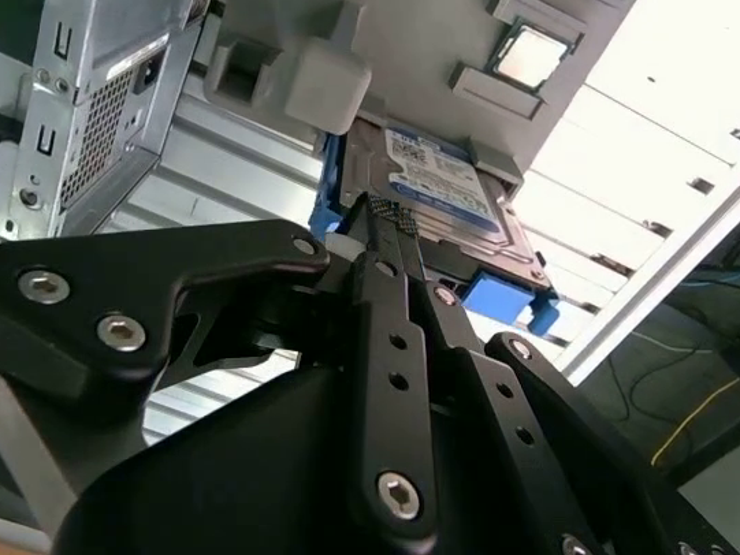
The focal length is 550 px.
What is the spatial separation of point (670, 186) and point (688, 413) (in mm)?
1582

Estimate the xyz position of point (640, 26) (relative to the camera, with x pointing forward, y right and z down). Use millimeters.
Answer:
(327, 163, -151)

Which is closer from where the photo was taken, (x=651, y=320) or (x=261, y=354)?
(x=261, y=354)

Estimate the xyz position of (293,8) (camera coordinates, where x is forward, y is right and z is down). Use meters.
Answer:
(0.313, -0.045, -0.159)

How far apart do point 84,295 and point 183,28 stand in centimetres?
25.1

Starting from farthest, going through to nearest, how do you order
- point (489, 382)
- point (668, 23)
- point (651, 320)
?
point (651, 320) → point (668, 23) → point (489, 382)

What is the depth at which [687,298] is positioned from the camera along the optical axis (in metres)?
1.423

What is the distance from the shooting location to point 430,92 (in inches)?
13.31

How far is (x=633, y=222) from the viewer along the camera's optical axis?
403 millimetres

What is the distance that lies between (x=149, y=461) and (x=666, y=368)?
69.73 inches

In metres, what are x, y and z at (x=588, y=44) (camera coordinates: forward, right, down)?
(0.322, 0.130, -0.139)

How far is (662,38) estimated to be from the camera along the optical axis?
0.331 m

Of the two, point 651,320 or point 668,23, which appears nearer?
point 668,23

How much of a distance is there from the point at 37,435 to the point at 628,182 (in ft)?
1.306

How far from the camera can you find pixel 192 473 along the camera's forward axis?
6.2 centimetres

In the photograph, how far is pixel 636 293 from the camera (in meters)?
0.439

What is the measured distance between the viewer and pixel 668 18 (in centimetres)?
32.4

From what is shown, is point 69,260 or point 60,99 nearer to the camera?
point 69,260

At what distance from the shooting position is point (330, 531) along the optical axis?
6.4 cm

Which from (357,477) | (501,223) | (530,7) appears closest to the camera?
(357,477)

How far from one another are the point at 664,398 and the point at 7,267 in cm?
186.8

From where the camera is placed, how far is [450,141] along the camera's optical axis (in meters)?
0.356

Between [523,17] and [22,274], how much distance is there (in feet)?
1.012
